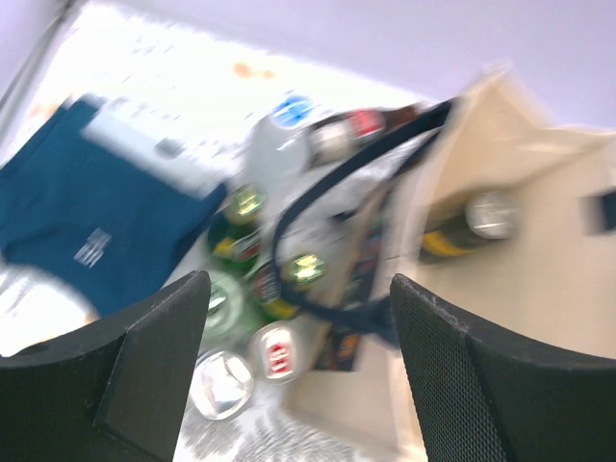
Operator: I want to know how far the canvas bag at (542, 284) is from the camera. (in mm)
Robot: 365 mm
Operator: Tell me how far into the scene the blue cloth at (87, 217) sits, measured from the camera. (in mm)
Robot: 432 mm
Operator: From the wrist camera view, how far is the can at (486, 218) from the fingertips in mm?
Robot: 325 mm
